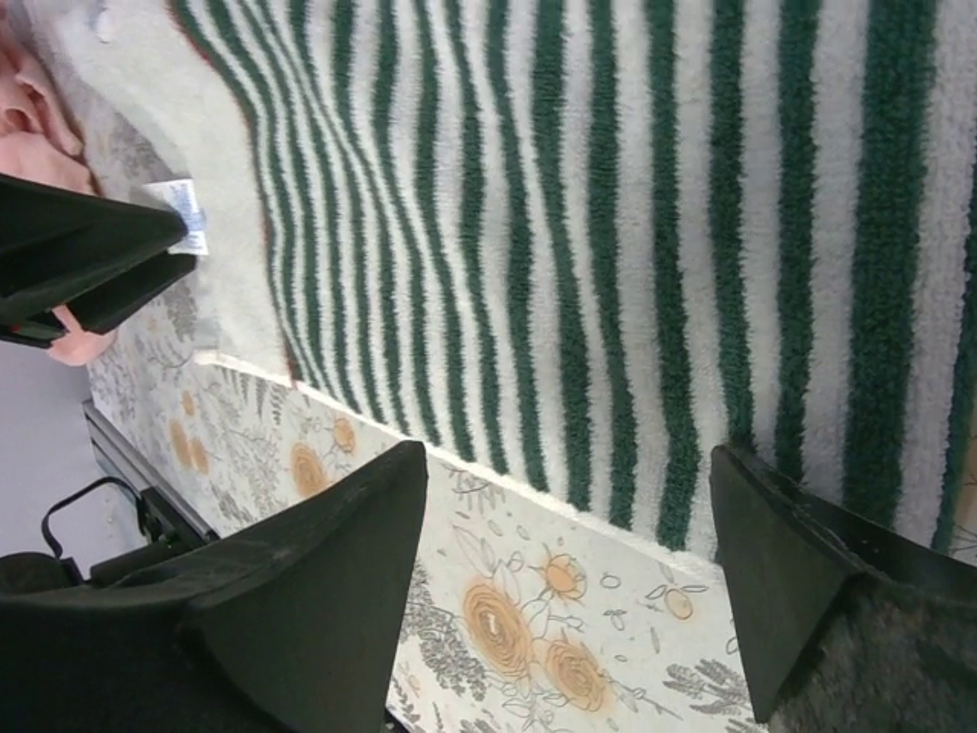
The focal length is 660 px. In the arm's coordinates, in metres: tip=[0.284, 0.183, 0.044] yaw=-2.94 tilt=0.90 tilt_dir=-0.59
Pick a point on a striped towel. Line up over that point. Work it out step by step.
Striped towel: pixel (629, 209)
Spot straight below the gripper: (631, 423)
Gap right in the image ~ -0.006 m
Gap up in the image ~ 0.052 m
Image right, in the arm's axes = (cos(yaw), sin(yaw)) = (cos(-2.94), sin(-2.94)) = (-0.980, -0.200)
Image up, in the arm's axes = (-sin(yaw), cos(yaw)) = (0.200, -0.980)
Move = gap right * image right + gap up * image up = -0.006 * (-0.980, -0.200) + 0.052 * (0.200, -0.980) = (0.016, -0.050) m
New position = tip + move = (0.284, 0.183) + (0.016, -0.050) = (0.300, 0.133) m
Distance to move = sqrt(0.016**2 + (-0.050)**2) = 0.052 m
Lined up before moving (within 0.02 m)? 0.052 >= 0.02, so no
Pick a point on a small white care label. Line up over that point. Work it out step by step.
Small white care label: pixel (171, 194)
Spot straight below the gripper: (631, 423)
Gap right in the image ~ -0.269 m
Gap up in the image ~ 0.053 m
Image right, in the arm's axes = (cos(yaw), sin(yaw)) = (cos(-2.94), sin(-2.94)) = (-0.980, -0.200)
Image up, in the arm's axes = (-sin(yaw), cos(yaw)) = (0.200, -0.980)
Move = gap right * image right + gap up * image up = -0.269 * (-0.980, -0.200) + 0.053 * (0.200, -0.980) = (0.274, 0.002) m
New position = tip + move = (0.284, 0.183) + (0.274, 0.002) = (0.558, 0.185) m
Distance to move = sqrt(0.274**2 + 0.002**2) = 0.274 m
Lined up before moving (within 0.02 m)? 0.274 >= 0.02, so no
